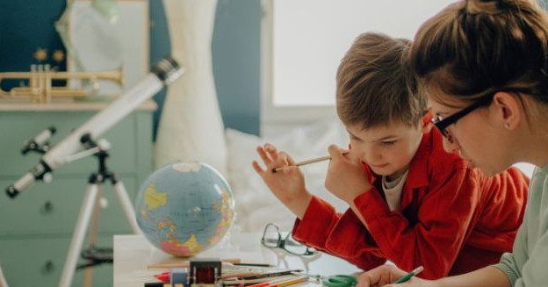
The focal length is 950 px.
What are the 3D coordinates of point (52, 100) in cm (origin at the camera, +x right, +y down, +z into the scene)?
(-93, -18, 409)

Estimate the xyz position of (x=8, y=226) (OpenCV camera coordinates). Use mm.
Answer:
(-1064, 336, 3943)

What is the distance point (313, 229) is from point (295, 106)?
2.76 meters

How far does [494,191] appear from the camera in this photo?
71.8 inches

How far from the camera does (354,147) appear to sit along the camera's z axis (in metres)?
1.80

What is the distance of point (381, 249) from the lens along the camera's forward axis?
179 cm

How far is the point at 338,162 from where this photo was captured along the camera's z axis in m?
1.78

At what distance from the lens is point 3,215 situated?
155 inches

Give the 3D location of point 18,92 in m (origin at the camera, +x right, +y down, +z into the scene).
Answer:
(-1.05, -0.21, 4.04)

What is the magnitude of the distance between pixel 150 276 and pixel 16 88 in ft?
7.91

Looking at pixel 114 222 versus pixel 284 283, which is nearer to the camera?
pixel 284 283

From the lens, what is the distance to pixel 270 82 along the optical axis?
4543mm

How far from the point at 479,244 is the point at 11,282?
2601mm

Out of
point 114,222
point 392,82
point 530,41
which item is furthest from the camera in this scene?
point 114,222

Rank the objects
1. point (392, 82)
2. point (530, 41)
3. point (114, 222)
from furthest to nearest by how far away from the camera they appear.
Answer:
1. point (114, 222)
2. point (392, 82)
3. point (530, 41)

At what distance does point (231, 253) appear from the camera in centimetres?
204

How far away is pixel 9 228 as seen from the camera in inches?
155

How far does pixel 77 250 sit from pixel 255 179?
896 millimetres

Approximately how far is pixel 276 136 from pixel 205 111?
508 millimetres

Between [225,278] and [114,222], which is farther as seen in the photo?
[114,222]

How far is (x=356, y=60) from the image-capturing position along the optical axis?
1777 millimetres

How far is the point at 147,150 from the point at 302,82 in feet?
3.06
